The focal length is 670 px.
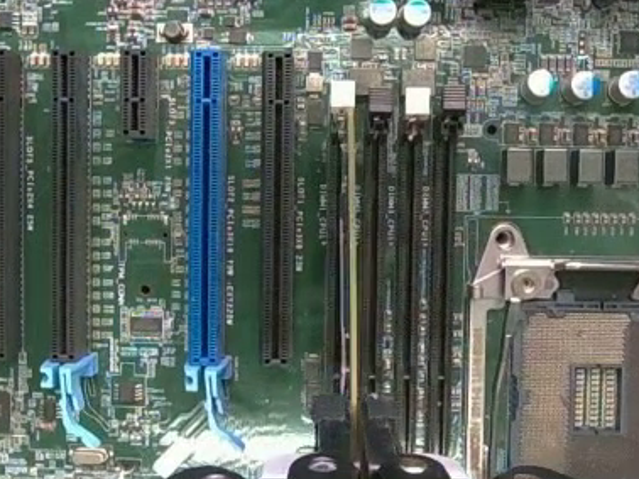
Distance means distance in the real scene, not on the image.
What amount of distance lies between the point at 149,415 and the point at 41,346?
0.039 m

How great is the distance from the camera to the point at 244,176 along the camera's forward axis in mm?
198

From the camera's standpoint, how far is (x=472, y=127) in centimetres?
19.6

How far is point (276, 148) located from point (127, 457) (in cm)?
10.4

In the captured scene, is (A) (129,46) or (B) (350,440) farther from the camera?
(A) (129,46)

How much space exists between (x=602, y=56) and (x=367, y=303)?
10.1 centimetres

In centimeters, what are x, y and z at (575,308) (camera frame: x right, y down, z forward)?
(7.6, 2.0, 19.7)

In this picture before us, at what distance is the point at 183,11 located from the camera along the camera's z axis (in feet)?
0.641

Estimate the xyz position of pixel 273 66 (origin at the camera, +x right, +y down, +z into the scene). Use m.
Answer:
(-0.013, -0.048, 0.185)

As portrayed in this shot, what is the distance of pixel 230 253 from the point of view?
20.0 centimetres

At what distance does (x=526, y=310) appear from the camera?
19.7 centimetres

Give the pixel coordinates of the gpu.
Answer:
[354, 269]

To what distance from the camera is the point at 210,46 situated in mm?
196

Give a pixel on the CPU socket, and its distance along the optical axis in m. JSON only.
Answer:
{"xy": [594, 383], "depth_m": 0.201}

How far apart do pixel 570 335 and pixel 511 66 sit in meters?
0.082

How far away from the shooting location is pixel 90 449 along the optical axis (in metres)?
0.205

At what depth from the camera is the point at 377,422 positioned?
0.139 m
